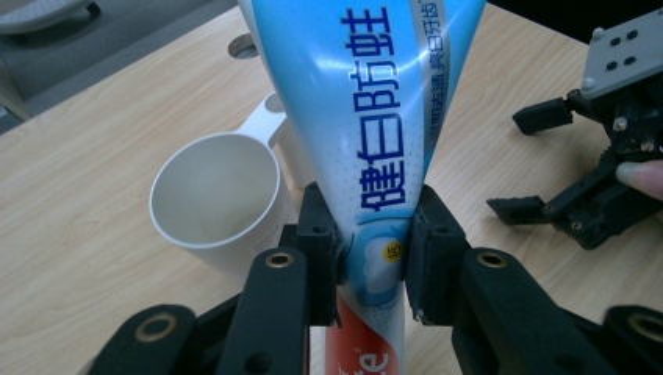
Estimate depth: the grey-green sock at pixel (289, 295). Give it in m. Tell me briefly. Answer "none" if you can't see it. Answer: none
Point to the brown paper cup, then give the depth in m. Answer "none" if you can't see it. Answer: none
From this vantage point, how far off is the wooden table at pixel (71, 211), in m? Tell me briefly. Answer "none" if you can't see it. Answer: I'd estimate 0.312 metres.
